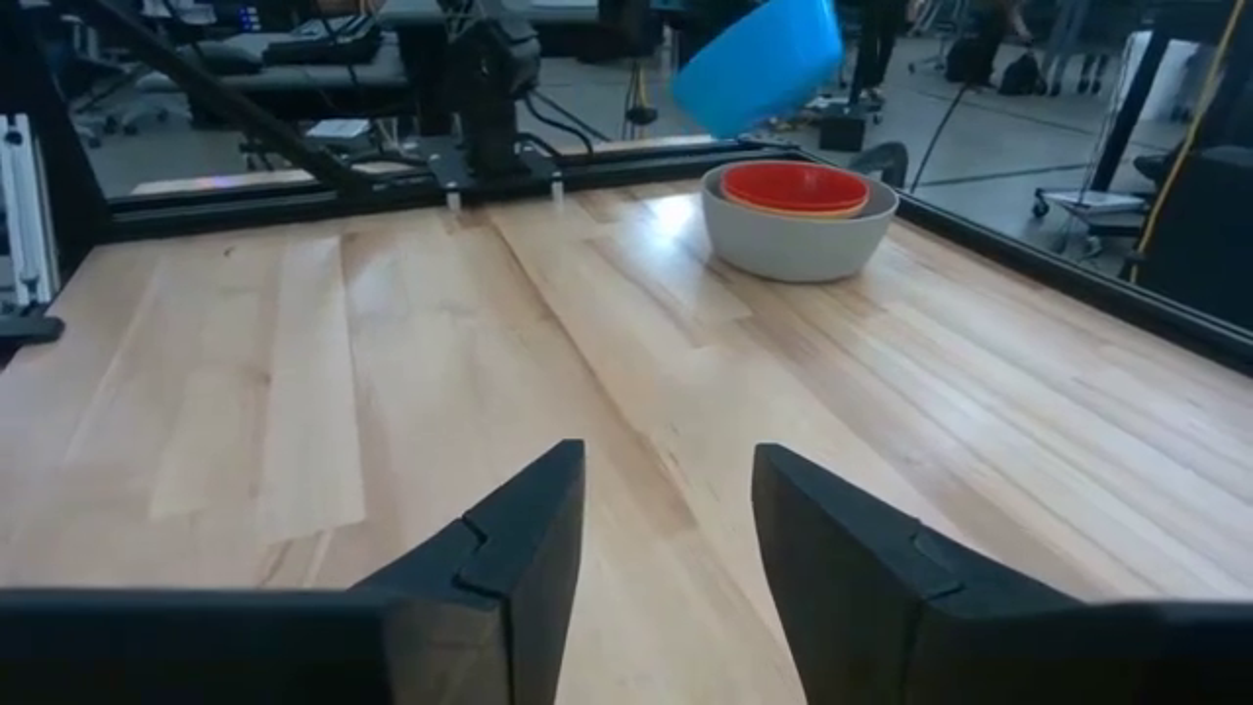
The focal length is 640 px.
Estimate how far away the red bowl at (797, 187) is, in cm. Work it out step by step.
Actual size ~ 11.9 cm
Opposite edges: (723, 187), (868, 187)
Size in the image = 868 - 723 = 145 px
Distance from the camera = focal length * actual size / size in the image = 640 * 11.9 / 145 = 52.5 cm
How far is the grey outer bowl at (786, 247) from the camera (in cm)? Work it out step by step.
Actual size ~ 14.0 cm
Opposite edges: (704, 219), (884, 233)
Size in the image = sqrt((884 - 704)**2 + (233 - 219)**2) = 181 px
Distance from the camera = focal length * actual size / size in the image = 640 * 14.0 / 181 = 49.5 cm
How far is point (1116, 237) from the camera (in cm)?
277.8
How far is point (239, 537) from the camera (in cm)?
27.9
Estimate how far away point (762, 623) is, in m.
0.253
